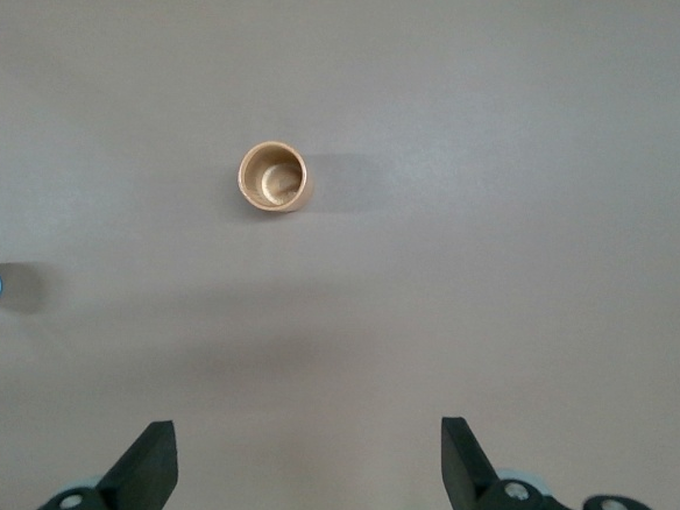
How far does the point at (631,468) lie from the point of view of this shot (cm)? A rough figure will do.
The point at (631,468) sits 69 cm from the camera.
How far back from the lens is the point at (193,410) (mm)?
The point at (193,410) lies at roughly 694 mm from the camera.
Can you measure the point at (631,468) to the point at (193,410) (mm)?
The point at (631,468) and the point at (193,410) are 685 mm apart.
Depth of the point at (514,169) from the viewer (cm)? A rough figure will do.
Relative to the camera, the point at (514,169) sits at a depth of 65 cm.
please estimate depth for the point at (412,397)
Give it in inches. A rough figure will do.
The z-distance from the camera to the point at (412,397) is 27 in.
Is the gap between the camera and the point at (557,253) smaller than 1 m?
yes
